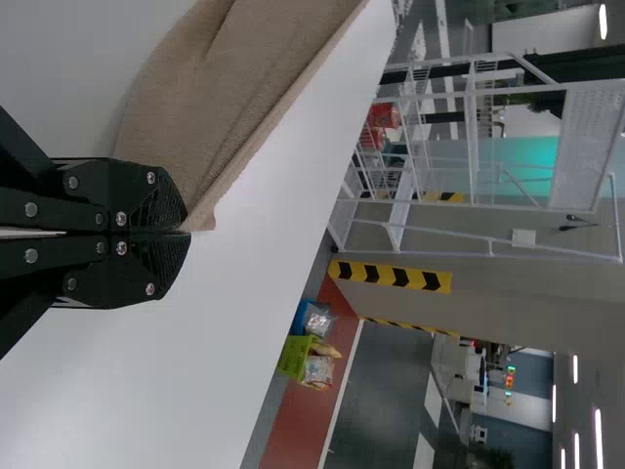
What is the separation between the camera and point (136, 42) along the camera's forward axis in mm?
368

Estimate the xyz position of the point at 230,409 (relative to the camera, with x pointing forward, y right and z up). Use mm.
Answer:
(512, -115, -238)

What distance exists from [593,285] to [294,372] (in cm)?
159.8

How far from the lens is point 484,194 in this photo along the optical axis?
2.454 metres

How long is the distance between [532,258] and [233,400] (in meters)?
1.999

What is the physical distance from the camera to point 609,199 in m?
2.154

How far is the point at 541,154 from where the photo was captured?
8.459 feet

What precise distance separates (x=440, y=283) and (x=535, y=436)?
10.893 metres

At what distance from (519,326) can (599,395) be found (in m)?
6.353

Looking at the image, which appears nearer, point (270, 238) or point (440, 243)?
point (270, 238)

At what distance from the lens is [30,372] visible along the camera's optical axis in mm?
292

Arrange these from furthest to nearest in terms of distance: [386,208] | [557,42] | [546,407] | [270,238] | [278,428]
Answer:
[546,407]
[557,42]
[386,208]
[278,428]
[270,238]

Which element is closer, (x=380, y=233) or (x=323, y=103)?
(x=323, y=103)

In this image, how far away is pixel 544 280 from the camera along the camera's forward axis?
2.047 meters

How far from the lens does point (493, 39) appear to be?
8684 mm

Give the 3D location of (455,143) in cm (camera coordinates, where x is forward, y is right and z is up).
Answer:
(286.7, 103.5, 66.7)

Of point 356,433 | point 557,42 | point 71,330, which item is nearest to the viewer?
point 71,330

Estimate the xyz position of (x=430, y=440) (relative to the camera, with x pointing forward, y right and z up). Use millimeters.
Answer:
(6733, 1996, -3678)

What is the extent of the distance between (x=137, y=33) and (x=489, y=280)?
218.2cm

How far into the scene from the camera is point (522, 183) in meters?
2.416

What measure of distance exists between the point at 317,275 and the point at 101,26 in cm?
223.1

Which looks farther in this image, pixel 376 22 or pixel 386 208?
pixel 386 208

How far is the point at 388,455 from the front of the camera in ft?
14.265
